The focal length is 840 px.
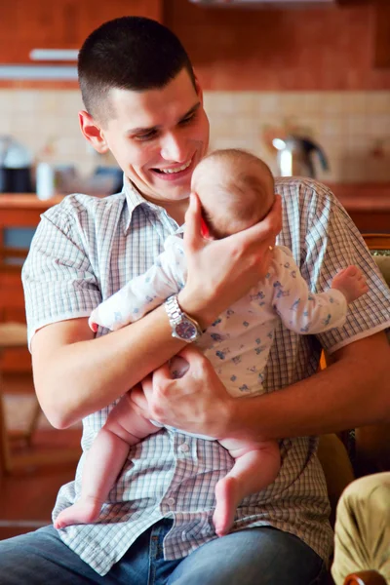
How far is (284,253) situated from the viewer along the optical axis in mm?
1351

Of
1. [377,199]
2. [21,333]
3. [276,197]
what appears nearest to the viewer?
[276,197]

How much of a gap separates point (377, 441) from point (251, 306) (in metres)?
0.50

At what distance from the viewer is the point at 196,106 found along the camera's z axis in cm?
145

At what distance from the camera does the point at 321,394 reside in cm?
133

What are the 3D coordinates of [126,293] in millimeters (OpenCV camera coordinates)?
(-108, 2, 1320)

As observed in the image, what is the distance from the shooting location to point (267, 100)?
16.2 ft

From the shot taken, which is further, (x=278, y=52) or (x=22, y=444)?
(x=278, y=52)

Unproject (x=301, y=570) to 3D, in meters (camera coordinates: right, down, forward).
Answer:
(0.16, 0.41, 1.25)

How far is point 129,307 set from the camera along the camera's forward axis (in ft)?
4.34

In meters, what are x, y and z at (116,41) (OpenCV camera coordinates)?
(-0.14, -0.44, 1.46)

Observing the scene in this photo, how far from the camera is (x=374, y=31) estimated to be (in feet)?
15.7

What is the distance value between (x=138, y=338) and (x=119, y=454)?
20cm

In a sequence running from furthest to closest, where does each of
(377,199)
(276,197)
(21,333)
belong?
(377,199) → (21,333) → (276,197)

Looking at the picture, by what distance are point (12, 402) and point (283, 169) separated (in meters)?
1.92

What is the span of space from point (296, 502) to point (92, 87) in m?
0.81

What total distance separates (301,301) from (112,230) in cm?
39

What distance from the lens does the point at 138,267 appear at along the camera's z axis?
4.80 feet

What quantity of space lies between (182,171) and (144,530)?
1.97ft

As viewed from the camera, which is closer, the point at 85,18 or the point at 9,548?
the point at 9,548

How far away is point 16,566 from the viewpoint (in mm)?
1271

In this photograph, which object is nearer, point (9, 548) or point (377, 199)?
point (9, 548)

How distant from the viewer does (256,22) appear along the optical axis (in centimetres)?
489
